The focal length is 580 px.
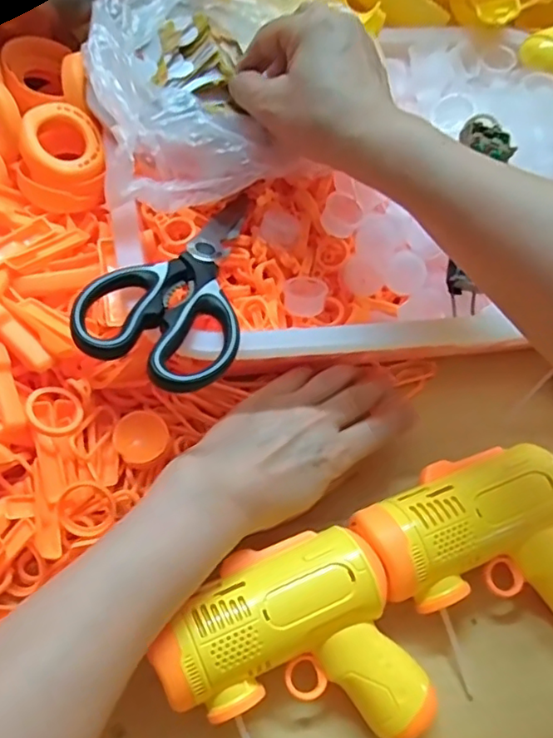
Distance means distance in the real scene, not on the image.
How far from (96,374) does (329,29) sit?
0.240 meters

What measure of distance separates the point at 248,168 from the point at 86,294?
0.472 ft

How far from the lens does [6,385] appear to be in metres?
0.344

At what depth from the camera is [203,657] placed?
281 mm

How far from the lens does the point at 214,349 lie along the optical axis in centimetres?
33.2

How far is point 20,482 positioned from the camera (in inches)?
13.59

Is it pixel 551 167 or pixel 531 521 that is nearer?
pixel 531 521

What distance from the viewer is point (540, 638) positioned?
0.365 meters

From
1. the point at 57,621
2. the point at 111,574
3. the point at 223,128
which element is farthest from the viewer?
the point at 223,128

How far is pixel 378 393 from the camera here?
393 millimetres

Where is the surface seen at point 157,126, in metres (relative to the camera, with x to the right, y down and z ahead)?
(-0.076, -0.151, 0.386)

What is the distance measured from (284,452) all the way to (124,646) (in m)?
0.139

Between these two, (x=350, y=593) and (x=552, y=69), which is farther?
(x=552, y=69)

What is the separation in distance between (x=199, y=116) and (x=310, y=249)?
11.3cm

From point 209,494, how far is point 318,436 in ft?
0.270

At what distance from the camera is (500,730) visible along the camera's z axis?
334mm

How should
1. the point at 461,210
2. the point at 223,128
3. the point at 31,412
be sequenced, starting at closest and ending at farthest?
the point at 461,210 < the point at 31,412 < the point at 223,128

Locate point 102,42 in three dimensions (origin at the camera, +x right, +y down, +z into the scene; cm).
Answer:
(-10.9, -20.1, 38.2)

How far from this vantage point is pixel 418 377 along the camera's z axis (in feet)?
1.483

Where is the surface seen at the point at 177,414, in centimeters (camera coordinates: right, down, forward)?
(-6.6, 3.1, 38.1)

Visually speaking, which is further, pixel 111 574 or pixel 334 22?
pixel 334 22

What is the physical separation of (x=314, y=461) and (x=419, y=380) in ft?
0.483

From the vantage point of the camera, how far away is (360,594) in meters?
0.310
